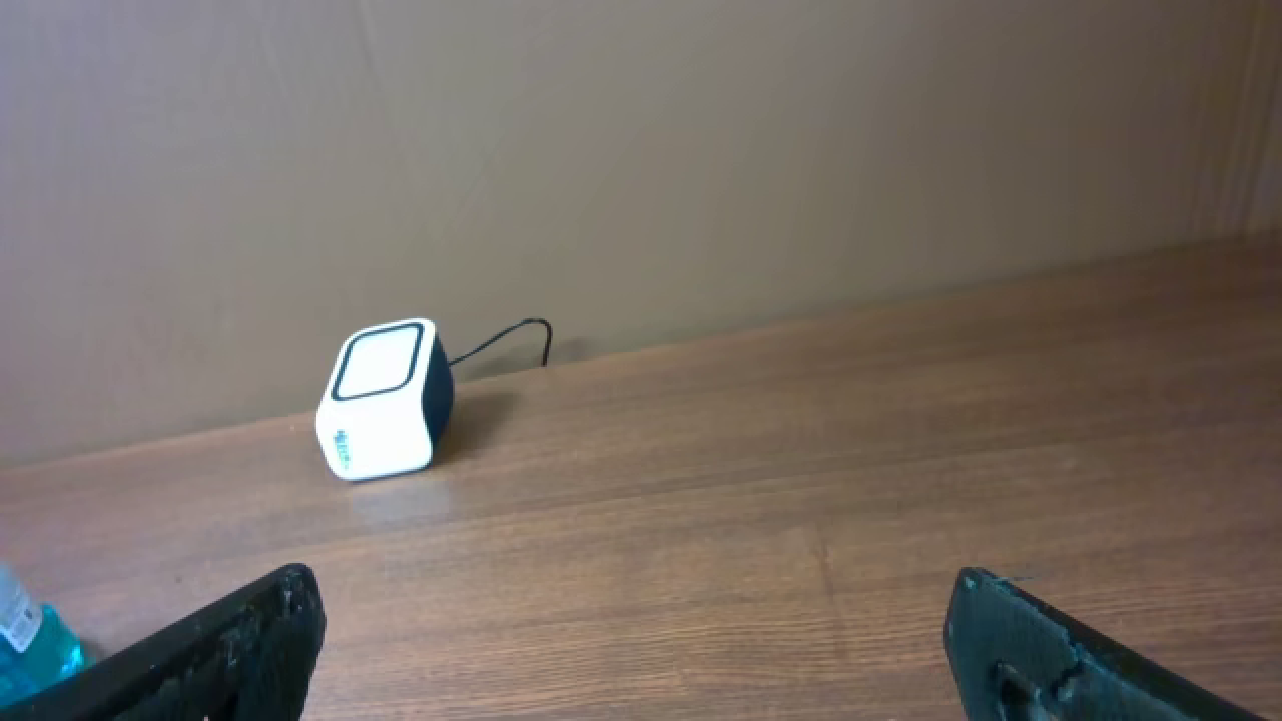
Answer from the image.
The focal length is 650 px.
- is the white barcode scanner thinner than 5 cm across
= nope
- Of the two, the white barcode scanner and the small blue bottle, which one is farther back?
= white barcode scanner
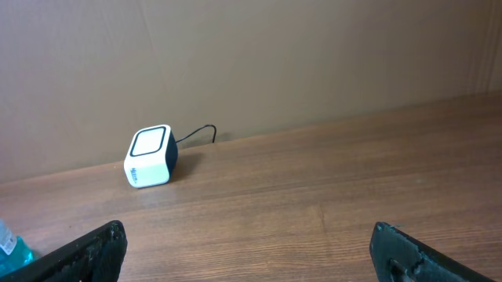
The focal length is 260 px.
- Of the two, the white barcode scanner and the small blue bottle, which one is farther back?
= white barcode scanner
